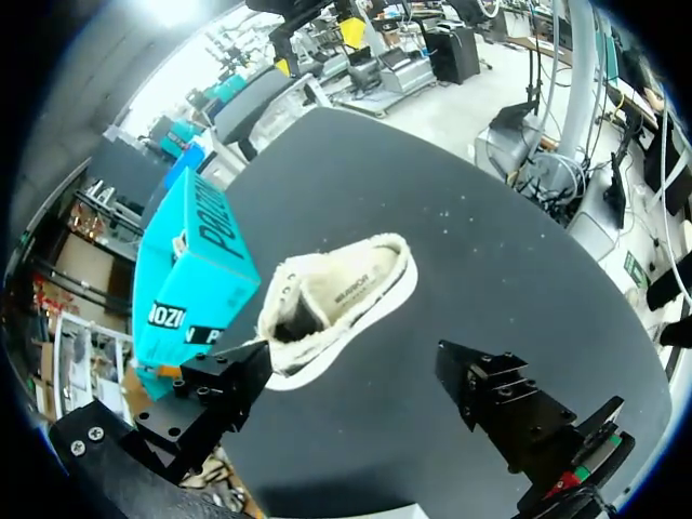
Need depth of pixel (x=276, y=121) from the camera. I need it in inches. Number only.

96.7

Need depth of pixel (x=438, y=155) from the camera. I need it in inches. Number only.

12.8

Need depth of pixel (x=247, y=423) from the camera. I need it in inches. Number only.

11.6

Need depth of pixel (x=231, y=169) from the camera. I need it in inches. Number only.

43.4

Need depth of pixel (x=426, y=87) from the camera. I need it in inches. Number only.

59.6

